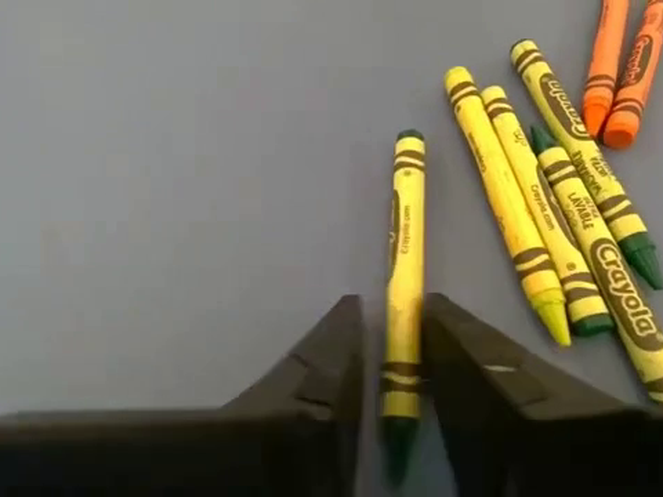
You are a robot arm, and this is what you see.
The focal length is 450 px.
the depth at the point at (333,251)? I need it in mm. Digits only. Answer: 120
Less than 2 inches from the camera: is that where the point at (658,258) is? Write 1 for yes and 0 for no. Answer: 0
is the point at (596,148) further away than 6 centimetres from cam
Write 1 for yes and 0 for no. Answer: 1
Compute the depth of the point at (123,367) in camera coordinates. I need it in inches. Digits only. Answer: 4.2
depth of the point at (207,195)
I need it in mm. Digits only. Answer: 130
